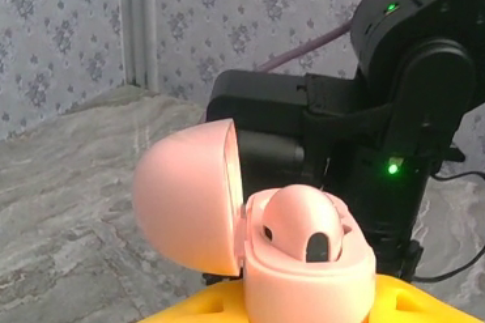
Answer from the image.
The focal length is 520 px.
1. Looking at the picture, what's the actual width of the pale pink earbud @ <300, 222> (metres)?
0.012 m
2. How far is the pale pink earbud @ <300, 222> from me, looking through this camera (metres)?
0.075 m
